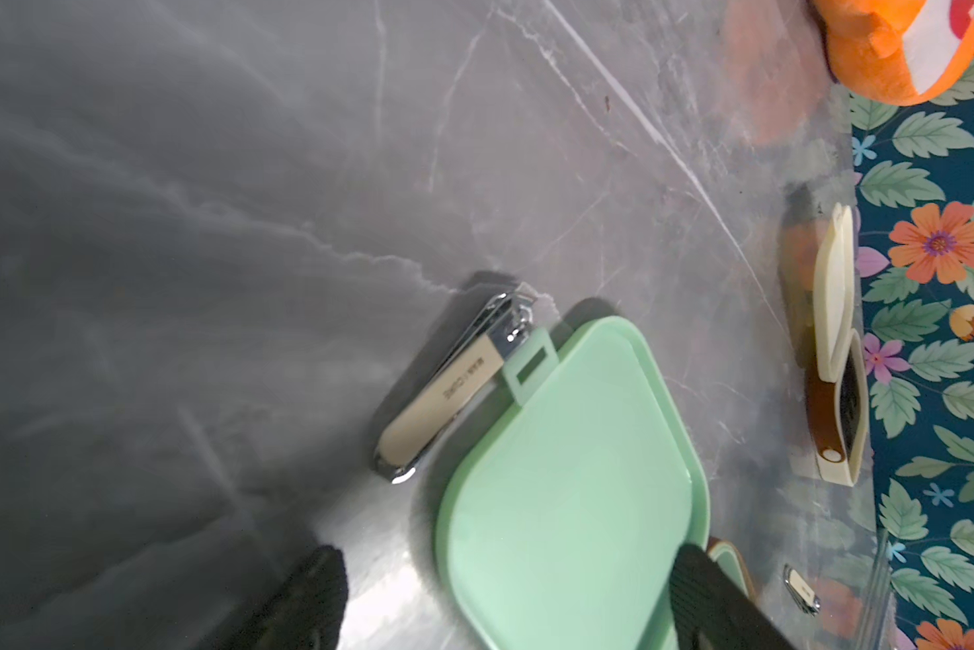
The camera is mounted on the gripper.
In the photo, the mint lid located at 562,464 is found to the right of the gripper.
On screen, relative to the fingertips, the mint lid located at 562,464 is higher.
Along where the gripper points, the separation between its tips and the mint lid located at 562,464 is 1.8 inches.
